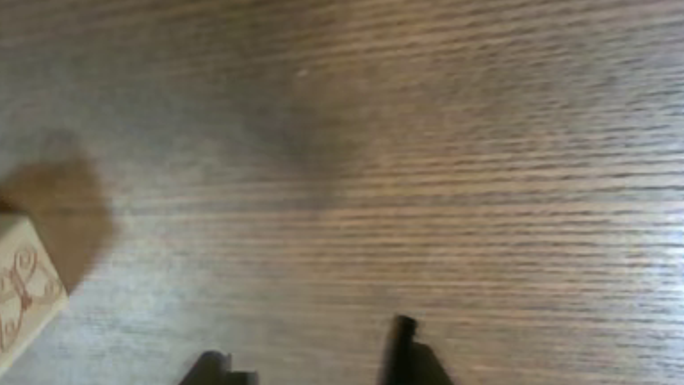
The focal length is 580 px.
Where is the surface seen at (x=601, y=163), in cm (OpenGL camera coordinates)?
(4.6, 0.5, -10.8)

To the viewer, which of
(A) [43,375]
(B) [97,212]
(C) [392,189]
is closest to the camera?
(C) [392,189]

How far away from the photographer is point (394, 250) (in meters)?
0.13

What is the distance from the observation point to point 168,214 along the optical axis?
13.5 cm

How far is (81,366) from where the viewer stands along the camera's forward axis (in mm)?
174

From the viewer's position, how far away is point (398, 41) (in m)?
0.10

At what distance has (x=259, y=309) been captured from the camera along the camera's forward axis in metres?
0.14

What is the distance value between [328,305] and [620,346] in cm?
6.2

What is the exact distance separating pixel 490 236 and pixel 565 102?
0.03 m

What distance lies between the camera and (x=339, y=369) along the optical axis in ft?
0.49

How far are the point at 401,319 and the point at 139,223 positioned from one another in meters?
0.07

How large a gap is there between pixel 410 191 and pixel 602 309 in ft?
0.15

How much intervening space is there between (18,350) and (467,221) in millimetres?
114

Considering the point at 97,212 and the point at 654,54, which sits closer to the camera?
the point at 654,54

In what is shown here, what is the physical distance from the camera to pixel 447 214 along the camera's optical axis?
120mm

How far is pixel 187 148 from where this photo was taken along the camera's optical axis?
0.408 ft

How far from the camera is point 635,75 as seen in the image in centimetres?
9.9

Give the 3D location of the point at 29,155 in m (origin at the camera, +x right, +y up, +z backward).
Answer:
(-0.077, 0.009, -0.135)

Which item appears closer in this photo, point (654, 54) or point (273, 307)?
point (654, 54)

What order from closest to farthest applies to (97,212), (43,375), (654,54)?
(654,54) < (97,212) < (43,375)

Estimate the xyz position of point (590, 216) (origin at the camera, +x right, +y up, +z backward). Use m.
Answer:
(0.046, -0.004, -0.114)

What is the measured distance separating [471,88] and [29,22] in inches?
3.62

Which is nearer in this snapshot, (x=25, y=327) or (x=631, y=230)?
(x=631, y=230)
